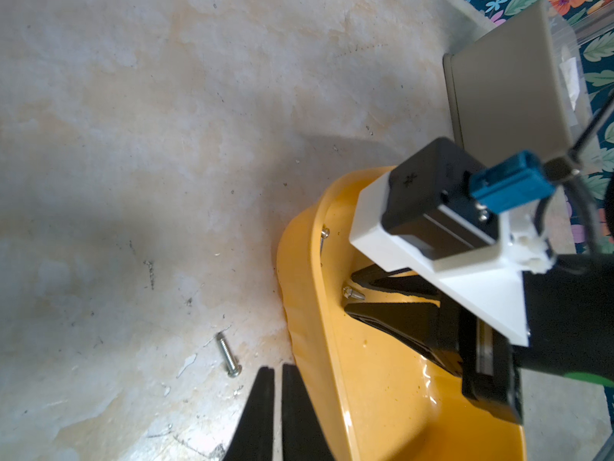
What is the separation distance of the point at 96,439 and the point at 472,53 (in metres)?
0.501

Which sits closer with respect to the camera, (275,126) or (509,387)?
(509,387)

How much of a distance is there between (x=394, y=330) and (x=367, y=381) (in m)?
0.073

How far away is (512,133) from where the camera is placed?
1.044 feet

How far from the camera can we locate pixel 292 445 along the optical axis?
0.060m

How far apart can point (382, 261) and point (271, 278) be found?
9.1cm

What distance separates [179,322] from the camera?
149mm

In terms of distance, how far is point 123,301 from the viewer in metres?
0.135

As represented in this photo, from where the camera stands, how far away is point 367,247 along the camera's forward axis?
0.116 m

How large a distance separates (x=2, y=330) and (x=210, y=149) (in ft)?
0.452

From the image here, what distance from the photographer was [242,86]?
0.195 m

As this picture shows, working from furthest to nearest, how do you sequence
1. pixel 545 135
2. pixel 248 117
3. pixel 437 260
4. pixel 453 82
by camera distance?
pixel 453 82
pixel 545 135
pixel 248 117
pixel 437 260

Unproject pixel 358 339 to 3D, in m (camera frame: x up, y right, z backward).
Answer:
(-0.084, 0.041, -0.215)

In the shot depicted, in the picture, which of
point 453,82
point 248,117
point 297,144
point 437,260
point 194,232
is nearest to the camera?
point 437,260

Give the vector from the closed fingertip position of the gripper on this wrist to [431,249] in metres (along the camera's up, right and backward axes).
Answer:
(0.043, 0.057, -0.014)

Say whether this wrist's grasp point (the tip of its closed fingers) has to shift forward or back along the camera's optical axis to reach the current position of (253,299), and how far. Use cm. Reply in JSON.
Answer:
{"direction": "forward", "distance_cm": 8.0}

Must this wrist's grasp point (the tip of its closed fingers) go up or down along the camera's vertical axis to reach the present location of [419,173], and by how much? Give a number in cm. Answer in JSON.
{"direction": "up", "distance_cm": 7.1}

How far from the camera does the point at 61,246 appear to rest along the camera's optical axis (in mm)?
124

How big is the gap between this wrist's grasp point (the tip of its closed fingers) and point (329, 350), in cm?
3.2

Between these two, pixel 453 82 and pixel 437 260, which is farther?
pixel 453 82

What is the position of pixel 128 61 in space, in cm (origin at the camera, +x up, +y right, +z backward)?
(10.0, -11.3, -15.4)

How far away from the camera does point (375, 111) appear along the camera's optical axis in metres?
0.278

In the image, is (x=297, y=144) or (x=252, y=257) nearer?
(x=252, y=257)

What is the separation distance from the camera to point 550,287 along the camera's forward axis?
4.92 inches

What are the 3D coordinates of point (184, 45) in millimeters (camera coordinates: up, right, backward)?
(123, -87, -175)

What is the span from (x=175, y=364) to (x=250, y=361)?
4.6 cm

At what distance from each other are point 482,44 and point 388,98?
160 millimetres
